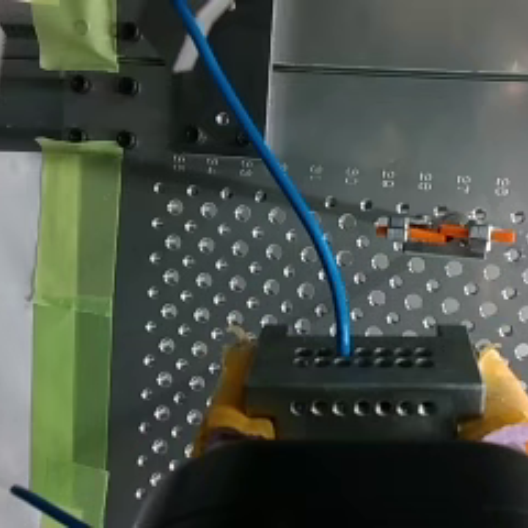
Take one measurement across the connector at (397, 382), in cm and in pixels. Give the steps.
Actual size ≈ 4.0 cm
Edges: (245, 382), (480, 382)
Size in the image = 480 − 245 = 235 px
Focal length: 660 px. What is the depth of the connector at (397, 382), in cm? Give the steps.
Depth = focal length × actual size / size in the image = 660 × 4.0 / 235 = 11.2 cm
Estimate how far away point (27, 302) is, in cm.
39.8
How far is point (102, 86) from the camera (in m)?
0.379
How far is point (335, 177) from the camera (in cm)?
35.9
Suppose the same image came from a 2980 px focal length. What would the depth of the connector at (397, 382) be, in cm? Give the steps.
Depth = focal length × actual size / size in the image = 2980 × 4.0 / 235 = 50.7 cm
